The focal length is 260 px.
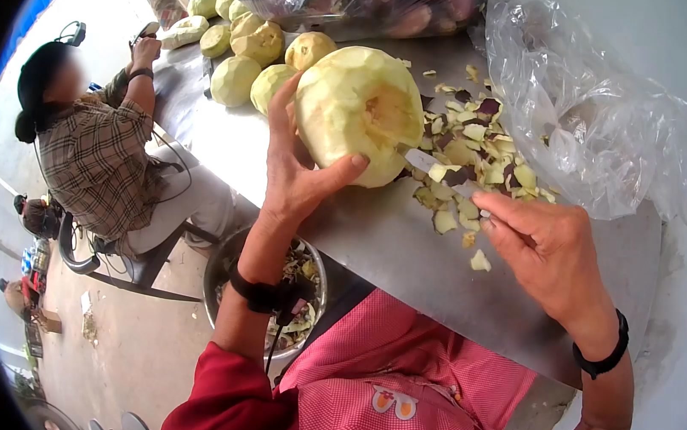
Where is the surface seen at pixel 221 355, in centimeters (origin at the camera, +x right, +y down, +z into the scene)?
(-14.6, 16.2, 25.0)

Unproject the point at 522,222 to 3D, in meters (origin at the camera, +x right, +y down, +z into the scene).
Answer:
(0.123, 0.006, 0.151)

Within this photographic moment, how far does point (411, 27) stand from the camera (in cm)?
36.7

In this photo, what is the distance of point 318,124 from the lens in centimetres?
22.4

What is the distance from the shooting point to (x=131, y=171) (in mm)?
561

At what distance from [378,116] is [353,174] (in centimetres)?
7.1

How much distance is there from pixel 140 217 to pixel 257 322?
0.69 meters

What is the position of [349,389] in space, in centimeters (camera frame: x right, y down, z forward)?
(0.2, 22.2, 27.9)

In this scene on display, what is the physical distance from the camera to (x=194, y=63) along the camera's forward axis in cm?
54.3

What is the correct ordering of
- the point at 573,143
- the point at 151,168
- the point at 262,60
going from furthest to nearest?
1. the point at 151,168
2. the point at 262,60
3. the point at 573,143

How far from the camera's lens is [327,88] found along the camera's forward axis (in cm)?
19.9

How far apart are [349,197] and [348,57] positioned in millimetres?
160

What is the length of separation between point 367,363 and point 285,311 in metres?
0.16

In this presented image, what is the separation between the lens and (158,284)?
124.7 centimetres

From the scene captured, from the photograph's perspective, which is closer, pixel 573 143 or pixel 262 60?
pixel 573 143

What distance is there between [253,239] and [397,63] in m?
0.22

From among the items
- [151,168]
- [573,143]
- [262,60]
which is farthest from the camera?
[151,168]

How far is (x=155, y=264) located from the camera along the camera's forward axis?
2.625ft

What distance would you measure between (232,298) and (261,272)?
0.175ft

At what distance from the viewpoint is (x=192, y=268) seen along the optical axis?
1.25 metres

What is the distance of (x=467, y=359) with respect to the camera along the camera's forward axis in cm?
36.9
